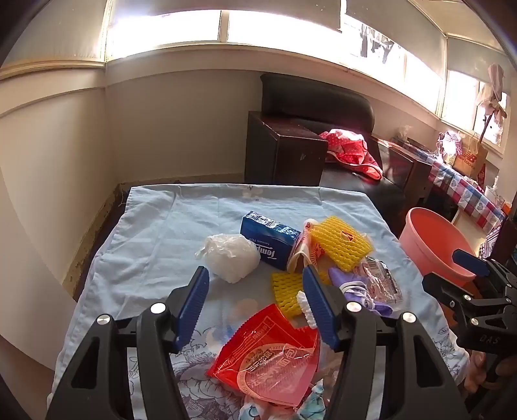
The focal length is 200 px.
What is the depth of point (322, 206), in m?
0.388
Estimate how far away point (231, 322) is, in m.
0.192
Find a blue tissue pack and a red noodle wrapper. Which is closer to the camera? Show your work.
Blue tissue pack: at (273, 238), depth ≈ 24.0 cm
Red noodle wrapper: at (270, 359), depth ≈ 13.7 cm
Compare the depths: 13.7 < 24.0
Answer: red noodle wrapper
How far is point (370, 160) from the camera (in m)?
1.037
